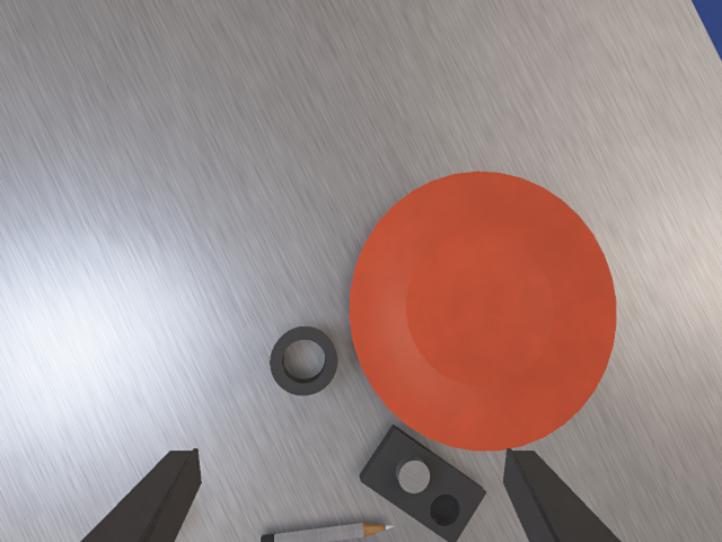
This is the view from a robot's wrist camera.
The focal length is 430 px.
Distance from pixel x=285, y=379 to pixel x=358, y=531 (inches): 5.0in
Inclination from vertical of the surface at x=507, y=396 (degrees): 70 degrees
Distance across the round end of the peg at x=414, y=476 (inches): 0.9in
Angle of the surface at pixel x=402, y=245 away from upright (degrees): 74 degrees
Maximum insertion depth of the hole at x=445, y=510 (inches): 0.4in
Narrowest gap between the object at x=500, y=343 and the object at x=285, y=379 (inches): 0.5in
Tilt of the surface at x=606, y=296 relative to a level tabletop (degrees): 15 degrees
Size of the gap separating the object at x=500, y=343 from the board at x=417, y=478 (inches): 0.3in
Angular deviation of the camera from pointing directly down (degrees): 8 degrees
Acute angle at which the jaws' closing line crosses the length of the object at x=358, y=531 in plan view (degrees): 4 degrees
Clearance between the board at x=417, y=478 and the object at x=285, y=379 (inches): 2.5in
